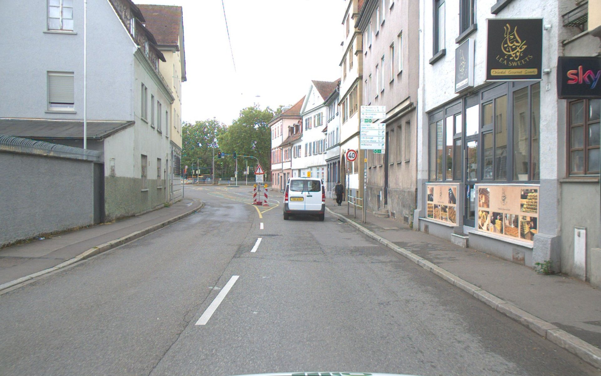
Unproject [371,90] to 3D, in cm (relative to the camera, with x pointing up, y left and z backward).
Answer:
(474, -348, -2674)

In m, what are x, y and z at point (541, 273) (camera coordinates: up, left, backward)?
(-1.40, -3.92, -8.42)

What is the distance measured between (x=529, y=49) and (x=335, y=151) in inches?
1553

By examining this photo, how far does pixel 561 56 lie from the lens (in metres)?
8.33

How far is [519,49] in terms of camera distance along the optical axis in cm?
853

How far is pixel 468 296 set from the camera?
746 cm

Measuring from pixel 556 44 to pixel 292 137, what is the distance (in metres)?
66.5

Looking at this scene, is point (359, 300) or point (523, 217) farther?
point (523, 217)

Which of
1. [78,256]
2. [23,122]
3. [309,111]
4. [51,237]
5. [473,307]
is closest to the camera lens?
[473,307]

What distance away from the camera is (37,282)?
28.2 feet

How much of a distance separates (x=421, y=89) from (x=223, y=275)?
10417 millimetres

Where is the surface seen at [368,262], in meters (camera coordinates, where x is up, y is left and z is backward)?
(-1.57, -1.34, -10.69)

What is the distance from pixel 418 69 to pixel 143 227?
1103 centimetres

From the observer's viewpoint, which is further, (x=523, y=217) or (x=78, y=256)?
(x=78, y=256)

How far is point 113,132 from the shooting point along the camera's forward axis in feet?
63.5

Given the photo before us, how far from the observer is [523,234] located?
979cm

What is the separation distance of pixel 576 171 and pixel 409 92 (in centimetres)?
996

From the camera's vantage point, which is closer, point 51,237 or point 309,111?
point 51,237

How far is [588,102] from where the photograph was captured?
25.5 feet

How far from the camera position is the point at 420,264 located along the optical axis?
417 inches

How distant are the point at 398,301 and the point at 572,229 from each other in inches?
130

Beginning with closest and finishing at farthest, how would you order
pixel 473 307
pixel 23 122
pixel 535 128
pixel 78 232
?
pixel 473 307 < pixel 535 128 < pixel 78 232 < pixel 23 122

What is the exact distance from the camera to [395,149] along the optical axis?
70.0 ft
